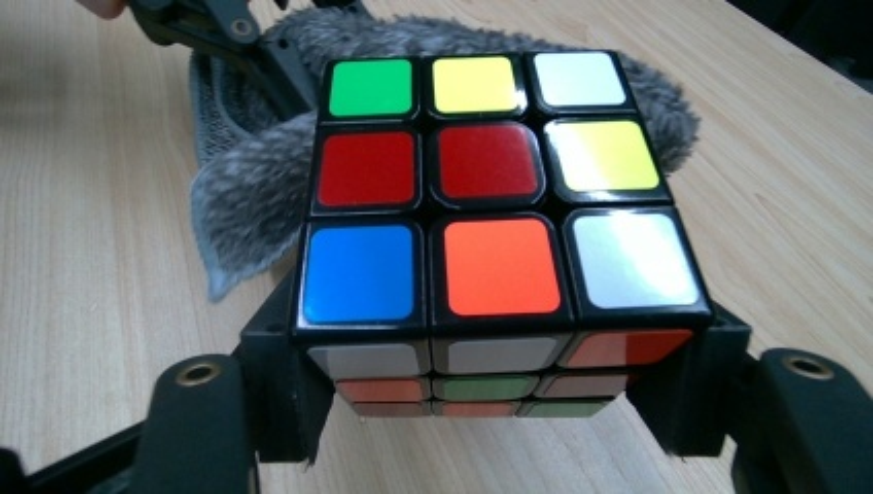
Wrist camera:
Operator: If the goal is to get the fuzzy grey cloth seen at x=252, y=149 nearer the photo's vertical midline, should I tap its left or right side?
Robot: left
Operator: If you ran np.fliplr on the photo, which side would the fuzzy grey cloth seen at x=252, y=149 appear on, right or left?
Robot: right
